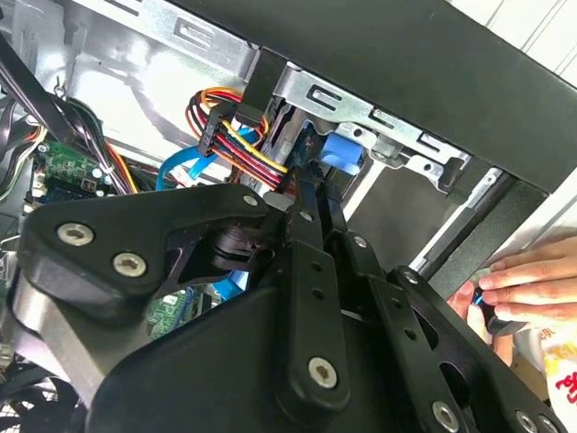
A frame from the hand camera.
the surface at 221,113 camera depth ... 6.0 inches
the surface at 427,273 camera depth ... 6.8 inches
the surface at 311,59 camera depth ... 4.6 inches
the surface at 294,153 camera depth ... 6.3 inches
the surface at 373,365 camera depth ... 3.1 inches
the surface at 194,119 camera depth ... 6.3 inches
